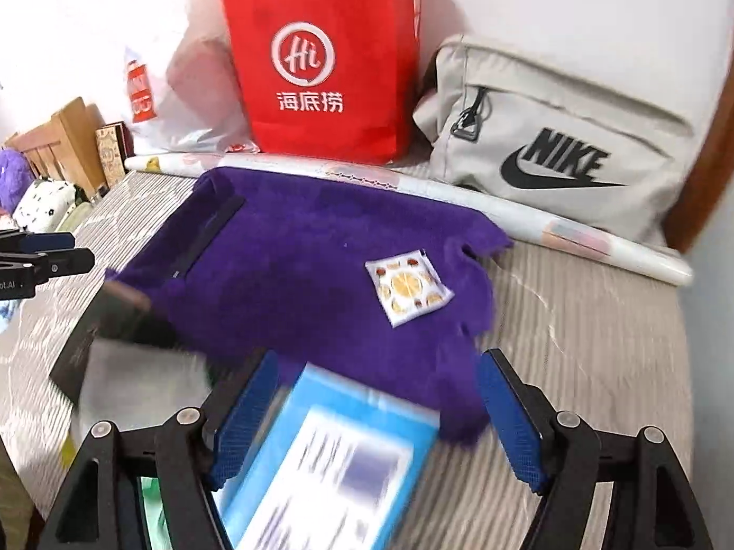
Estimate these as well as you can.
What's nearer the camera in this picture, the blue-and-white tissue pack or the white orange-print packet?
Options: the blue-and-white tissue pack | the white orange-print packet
the blue-and-white tissue pack

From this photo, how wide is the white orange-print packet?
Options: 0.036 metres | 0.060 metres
0.060 metres

